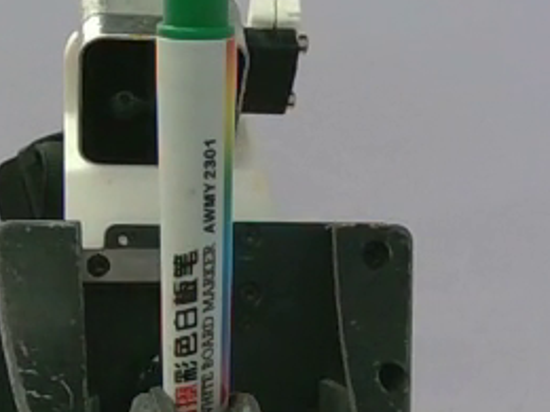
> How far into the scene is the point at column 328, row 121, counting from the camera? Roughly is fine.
It's 85 centimetres away.
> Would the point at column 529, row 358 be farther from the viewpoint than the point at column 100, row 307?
yes
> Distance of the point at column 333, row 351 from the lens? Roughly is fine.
I'd estimate 23 centimetres.
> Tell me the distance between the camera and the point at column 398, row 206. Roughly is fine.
Looks like 87 centimetres.
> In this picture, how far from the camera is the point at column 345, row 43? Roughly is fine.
Around 86 centimetres.
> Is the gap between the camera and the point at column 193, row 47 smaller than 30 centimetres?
yes
